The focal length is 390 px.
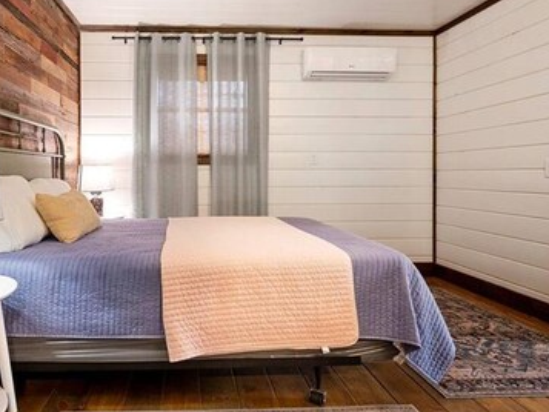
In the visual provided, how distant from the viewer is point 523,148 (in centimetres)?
332

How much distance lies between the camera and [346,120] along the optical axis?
4.08 metres

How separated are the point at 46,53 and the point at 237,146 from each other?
1.86 m

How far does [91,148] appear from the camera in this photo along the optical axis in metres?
3.48

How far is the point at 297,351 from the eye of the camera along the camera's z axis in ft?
5.96

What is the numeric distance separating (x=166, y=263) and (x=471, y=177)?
317 centimetres

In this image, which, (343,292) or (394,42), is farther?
(394,42)

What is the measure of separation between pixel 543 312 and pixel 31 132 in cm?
385

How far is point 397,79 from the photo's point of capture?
4167 mm

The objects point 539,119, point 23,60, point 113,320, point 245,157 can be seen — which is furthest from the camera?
point 245,157

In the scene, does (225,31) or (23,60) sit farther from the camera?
(225,31)

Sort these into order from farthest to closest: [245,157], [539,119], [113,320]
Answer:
[245,157] → [539,119] → [113,320]

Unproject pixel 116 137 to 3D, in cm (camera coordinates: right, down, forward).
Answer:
(-158, -68, 358)

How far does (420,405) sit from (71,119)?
3299 millimetres

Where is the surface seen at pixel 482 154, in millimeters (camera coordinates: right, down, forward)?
(1742, -474, 3726)

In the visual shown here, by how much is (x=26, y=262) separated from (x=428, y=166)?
388 cm

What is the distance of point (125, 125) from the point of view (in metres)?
3.58

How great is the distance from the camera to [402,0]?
3427 millimetres

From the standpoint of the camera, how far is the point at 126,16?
10.6ft

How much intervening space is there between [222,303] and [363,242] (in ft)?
2.86

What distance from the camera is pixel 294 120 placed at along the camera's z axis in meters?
3.96

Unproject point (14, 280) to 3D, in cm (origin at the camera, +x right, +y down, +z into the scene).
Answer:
(-102, 29, 139)

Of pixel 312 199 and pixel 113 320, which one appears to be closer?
pixel 113 320
